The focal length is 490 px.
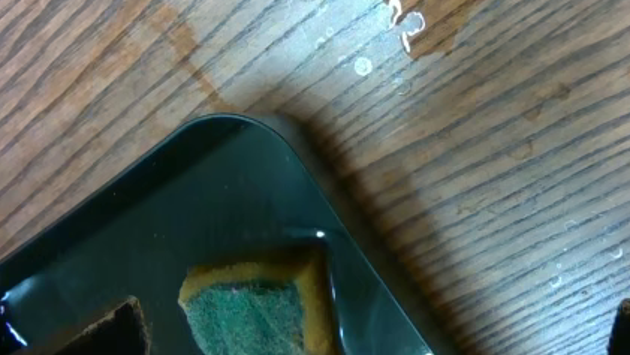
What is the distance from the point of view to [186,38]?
186 mm

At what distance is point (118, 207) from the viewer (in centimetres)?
21.0

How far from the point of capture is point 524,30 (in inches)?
6.17

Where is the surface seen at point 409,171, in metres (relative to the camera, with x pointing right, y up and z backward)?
(0.036, 0.002, -0.182)

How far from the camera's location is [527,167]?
17.1cm

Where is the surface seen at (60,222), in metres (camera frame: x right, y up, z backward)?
(-0.092, -0.016, -0.190)

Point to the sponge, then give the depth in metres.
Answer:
(253, 337), 0.187 metres

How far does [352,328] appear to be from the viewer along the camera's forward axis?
205 mm

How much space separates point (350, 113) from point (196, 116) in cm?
6.1

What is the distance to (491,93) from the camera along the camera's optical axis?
0.166 meters

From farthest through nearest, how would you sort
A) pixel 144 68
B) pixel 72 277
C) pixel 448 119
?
1. pixel 72 277
2. pixel 144 68
3. pixel 448 119

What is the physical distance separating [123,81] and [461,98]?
0.429 ft

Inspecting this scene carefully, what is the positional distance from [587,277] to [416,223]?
6.9 centimetres

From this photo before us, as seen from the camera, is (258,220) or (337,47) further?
(258,220)

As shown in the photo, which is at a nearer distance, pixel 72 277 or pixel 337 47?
pixel 337 47

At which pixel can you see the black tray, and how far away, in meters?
(66,276), 0.231 meters

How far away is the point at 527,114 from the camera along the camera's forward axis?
0.165m

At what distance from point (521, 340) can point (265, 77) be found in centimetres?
14.7

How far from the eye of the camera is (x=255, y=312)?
0.186 meters
